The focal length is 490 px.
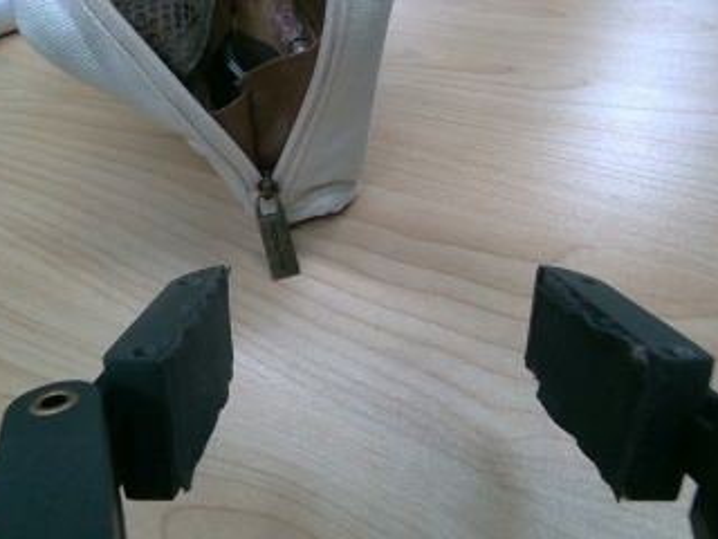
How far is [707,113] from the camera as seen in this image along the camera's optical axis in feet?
0.659

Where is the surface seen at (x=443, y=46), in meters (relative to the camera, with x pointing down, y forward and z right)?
(-0.112, 0.246, 0.042)

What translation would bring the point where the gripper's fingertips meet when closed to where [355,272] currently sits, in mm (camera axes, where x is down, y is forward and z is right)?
(-7, 52, -6)

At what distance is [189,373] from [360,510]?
0.071m

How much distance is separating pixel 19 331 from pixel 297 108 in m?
0.121

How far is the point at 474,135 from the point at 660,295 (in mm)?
92

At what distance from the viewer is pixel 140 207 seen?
7.54 inches

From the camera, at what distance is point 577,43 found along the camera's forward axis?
0.239 m

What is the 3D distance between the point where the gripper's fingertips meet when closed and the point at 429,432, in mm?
43

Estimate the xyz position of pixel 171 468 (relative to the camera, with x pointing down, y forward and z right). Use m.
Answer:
(0.028, 0.068, -0.027)

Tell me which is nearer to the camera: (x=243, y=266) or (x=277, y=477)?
(x=277, y=477)

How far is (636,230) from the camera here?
6.60 inches

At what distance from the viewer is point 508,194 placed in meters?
0.181

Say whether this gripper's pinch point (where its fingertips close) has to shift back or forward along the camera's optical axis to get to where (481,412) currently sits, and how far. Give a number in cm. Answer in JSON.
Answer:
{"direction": "forward", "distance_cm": 2.2}

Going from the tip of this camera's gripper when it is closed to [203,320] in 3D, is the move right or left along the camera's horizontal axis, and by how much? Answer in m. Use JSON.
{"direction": "left", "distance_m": 0.030}

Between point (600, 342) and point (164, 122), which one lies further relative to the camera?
point (164, 122)

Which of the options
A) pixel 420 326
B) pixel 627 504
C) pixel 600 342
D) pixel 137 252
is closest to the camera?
pixel 600 342

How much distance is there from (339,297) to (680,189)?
12.8cm

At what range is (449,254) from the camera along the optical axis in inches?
6.56

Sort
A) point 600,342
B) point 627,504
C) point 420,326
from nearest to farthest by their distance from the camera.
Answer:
point 600,342 < point 627,504 < point 420,326

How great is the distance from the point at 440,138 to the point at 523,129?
34 millimetres

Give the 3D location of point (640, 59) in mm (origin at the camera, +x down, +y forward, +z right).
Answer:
(-96, 227, 129)

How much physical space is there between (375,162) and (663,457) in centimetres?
14.9

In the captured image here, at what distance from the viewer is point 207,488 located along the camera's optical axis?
0.127m

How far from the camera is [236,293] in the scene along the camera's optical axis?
16.3 cm

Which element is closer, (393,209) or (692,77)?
(393,209)

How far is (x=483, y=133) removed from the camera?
7.99 inches
